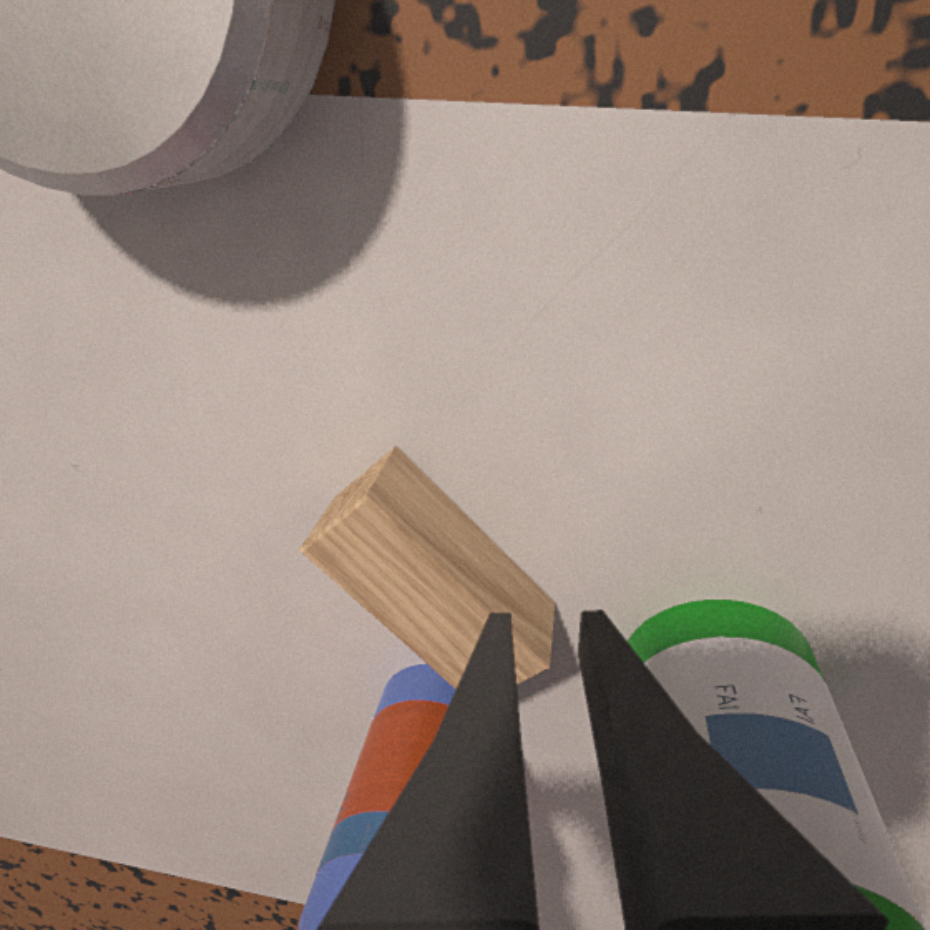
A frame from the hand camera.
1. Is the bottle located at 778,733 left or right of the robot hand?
Right, that's it.
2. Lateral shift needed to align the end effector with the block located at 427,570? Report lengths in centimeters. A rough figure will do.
Roughly 2 cm left.
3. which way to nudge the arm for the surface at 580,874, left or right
The answer is right.
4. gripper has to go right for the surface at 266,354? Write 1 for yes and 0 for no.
0
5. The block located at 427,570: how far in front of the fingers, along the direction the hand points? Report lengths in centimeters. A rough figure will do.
About 4 cm.
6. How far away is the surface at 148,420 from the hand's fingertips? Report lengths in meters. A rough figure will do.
Something like 0.13 m.
